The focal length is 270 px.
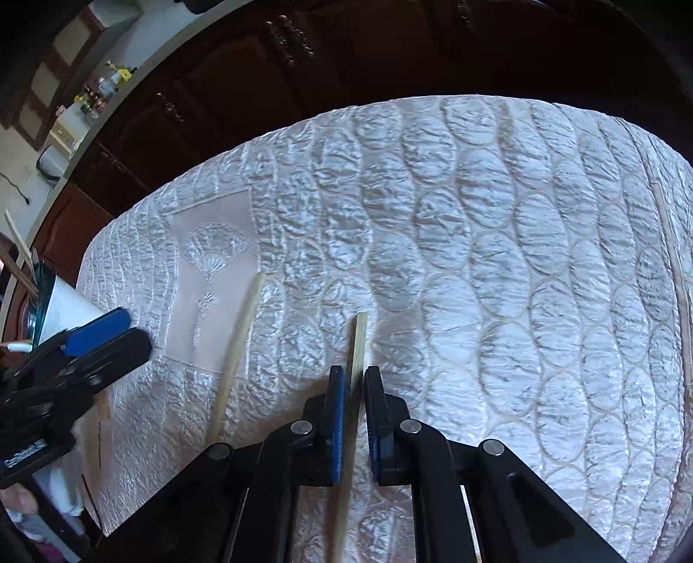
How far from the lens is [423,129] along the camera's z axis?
0.12 m

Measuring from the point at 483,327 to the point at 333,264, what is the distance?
3.53 inches

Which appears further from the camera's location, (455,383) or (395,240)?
(395,240)

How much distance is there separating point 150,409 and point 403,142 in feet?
0.90

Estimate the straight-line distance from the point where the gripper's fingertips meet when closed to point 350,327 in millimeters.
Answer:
30

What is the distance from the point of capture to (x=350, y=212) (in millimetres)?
148

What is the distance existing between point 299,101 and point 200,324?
2.285 feet

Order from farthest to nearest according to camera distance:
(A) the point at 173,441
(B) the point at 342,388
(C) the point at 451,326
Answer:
(A) the point at 173,441
(C) the point at 451,326
(B) the point at 342,388

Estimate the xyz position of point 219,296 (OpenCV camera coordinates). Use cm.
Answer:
(-9.5, -0.9, 18.1)

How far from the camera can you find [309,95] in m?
0.55

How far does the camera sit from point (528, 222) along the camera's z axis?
114mm

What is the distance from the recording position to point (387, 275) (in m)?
0.14

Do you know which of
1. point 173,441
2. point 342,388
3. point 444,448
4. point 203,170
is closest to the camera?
point 444,448

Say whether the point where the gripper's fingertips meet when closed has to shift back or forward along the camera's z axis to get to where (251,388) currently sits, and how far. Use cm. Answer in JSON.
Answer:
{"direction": "forward", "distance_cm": 2.0}

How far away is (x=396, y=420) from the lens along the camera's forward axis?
3.37 inches

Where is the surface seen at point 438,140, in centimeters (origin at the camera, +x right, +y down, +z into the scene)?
(5.1, -9.5, 12.3)

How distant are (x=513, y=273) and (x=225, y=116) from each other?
85.4cm

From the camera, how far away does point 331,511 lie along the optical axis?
4.23 inches

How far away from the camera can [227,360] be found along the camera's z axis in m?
0.16

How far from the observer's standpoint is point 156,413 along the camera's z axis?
0.546 feet

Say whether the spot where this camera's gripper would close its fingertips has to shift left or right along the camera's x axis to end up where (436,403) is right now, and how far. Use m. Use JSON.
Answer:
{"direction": "right", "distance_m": 0.041}

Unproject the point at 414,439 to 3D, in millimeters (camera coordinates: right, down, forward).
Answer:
(20, 40, 73)

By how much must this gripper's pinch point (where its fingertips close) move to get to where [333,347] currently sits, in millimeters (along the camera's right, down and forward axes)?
(-9, -16, 13)

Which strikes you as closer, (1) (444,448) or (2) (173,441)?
(1) (444,448)

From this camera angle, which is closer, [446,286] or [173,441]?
[446,286]

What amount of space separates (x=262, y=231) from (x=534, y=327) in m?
0.17

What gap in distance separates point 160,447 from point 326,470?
174mm
